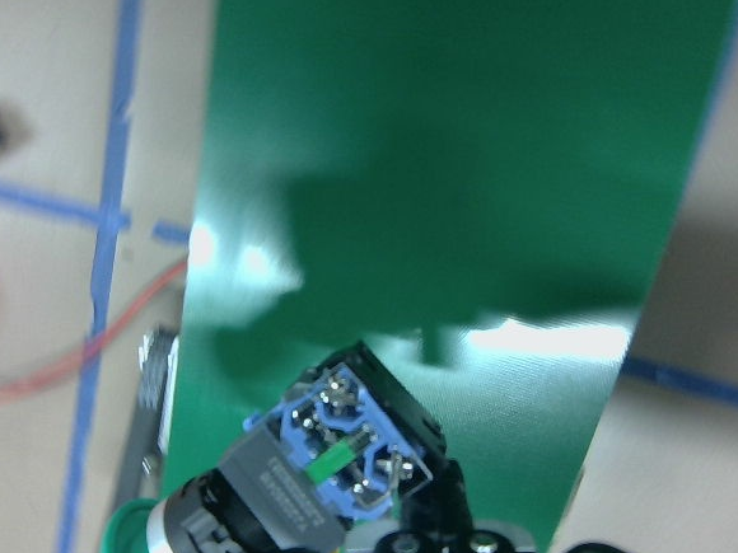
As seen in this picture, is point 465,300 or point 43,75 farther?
point 43,75

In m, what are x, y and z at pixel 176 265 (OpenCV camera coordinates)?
(-0.092, -0.005, 0.284)

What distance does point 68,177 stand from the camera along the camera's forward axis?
0.279 m

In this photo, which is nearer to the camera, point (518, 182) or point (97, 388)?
point (518, 182)

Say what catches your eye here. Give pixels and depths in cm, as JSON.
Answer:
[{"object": "green button", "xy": [127, 543], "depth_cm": 15.2}]

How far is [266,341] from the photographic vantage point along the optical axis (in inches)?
8.03

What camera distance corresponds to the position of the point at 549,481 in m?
0.204

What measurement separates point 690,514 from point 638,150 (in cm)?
21.1

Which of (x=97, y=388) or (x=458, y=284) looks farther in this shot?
(x=97, y=388)

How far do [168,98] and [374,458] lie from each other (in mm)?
194

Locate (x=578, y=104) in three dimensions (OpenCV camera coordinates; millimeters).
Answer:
(61, -50, 170)

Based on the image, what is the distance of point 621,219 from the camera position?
0.581 feet

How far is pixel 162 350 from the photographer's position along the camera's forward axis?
247mm

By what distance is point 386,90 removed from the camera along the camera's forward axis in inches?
6.95

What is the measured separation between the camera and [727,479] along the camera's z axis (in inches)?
11.05

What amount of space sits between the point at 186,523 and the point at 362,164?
0.365 feet

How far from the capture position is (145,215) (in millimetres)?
280

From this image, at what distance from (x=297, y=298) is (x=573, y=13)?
12.0 centimetres
